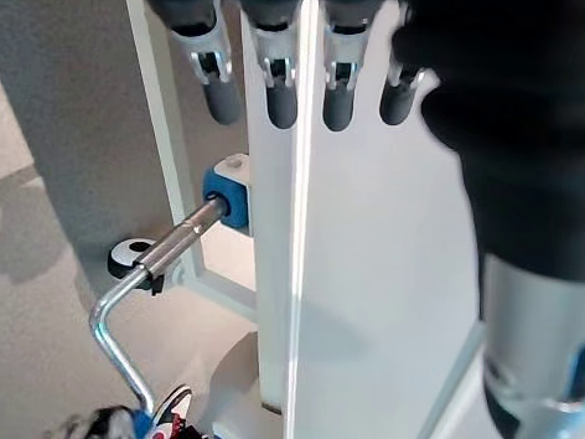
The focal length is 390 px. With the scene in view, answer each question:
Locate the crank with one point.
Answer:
(99, 321)

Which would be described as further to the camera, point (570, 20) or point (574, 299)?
point (574, 299)

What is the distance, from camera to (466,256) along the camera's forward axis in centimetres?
12.3

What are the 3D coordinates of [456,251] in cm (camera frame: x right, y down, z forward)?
(5.4, 1.0, 12.4)

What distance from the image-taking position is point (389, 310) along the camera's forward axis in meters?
0.149

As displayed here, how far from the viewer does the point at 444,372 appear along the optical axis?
0.149m

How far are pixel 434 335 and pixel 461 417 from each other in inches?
1.65

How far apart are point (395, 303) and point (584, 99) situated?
0.116 m

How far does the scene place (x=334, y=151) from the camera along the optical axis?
0.131 metres

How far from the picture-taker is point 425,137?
4.51 inches

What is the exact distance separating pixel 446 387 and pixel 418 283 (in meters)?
0.051

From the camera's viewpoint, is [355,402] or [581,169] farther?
[355,402]

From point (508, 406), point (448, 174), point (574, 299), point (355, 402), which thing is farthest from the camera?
point (355, 402)

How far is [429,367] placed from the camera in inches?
5.97

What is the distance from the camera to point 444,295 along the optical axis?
0.133m

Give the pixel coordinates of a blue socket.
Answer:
(229, 192)

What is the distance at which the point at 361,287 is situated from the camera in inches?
5.96

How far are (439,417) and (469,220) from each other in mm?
97

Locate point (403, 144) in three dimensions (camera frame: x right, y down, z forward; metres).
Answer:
(0.034, -0.023, 0.119)
